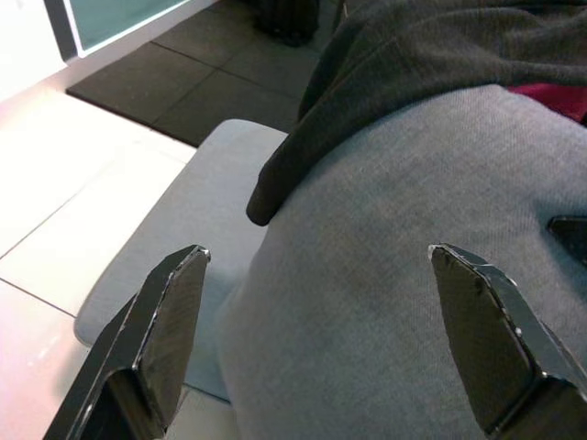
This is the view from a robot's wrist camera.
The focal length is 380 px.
Tell me how far it is between the spot at (111, 413) and the spot at (286, 142). Report lengths in centimeters. A rough figure will do. Around 20 centimeters.
Tell me how far it is between the spot at (536, 244) and the spot at (327, 106). Report lengths in centimeters. A rough figure will do. Around 13 centimeters.
Tell me how far it is between the spot at (391, 24) and the spot at (10, 283). Report lengths in centimeters. A rough figure will do. Around 97 centimeters.
